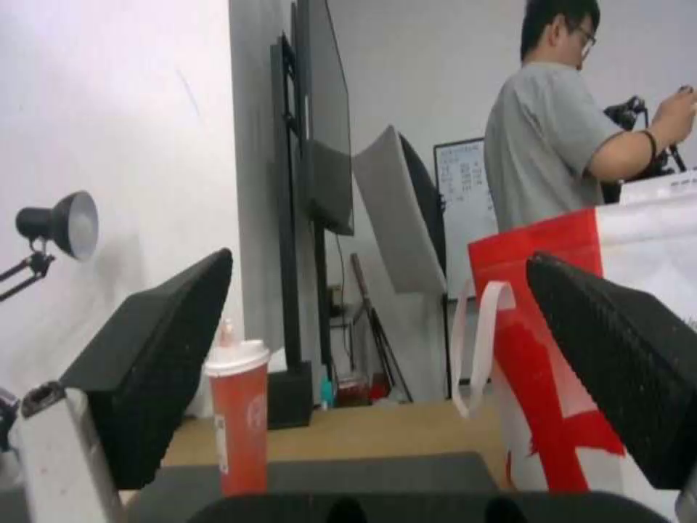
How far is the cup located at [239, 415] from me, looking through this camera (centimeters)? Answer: 46.8 cm
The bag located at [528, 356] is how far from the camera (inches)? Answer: 14.3 in
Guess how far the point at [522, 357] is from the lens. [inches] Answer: 14.6 in
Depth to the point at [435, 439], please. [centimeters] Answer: 70.8 cm
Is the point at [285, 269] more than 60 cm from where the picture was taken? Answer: yes
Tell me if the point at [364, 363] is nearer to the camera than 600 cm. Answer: yes
